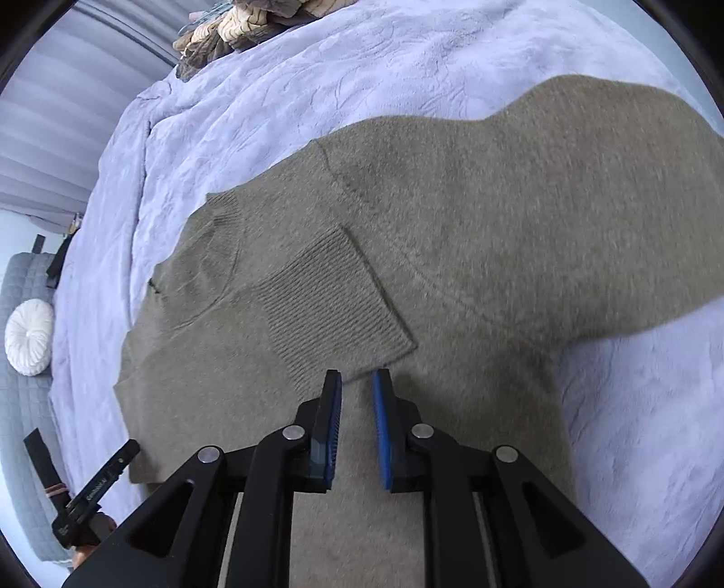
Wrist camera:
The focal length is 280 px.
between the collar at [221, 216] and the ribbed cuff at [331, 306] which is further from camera collar
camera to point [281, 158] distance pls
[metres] 0.179
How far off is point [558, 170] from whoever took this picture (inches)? 3.7
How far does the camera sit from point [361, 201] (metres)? 0.136
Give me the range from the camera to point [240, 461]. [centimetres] 6.8
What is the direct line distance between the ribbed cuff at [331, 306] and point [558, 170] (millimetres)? 134
